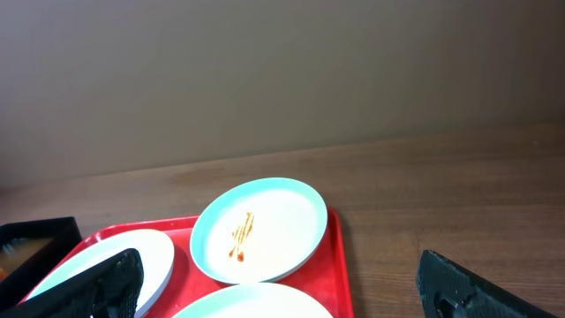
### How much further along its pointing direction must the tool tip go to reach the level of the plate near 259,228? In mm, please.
Approx. 251 millimeters.

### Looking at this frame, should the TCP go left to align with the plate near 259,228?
Yep.

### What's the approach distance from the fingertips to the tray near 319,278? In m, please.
Estimated 0.158 meters.

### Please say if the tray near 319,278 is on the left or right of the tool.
That's right.

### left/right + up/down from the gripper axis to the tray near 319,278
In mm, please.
The in-plane displacement from the gripper axis to the tray near 319,278 amounts to 42 millimeters to the right and 179 millimeters down.

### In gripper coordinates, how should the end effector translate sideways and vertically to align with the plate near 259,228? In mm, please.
Move 29 millimeters to the left and 184 millimeters down.

